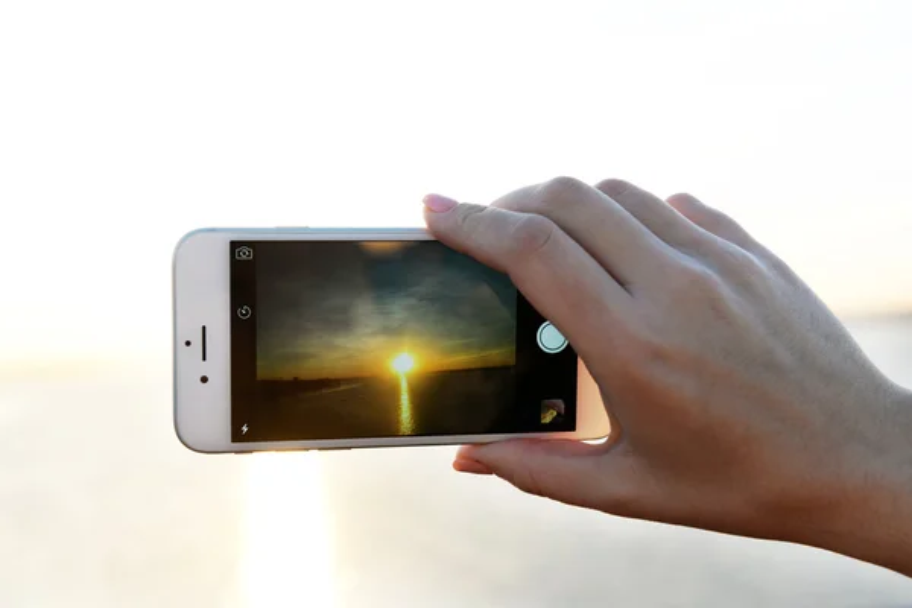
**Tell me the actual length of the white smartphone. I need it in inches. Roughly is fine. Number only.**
5

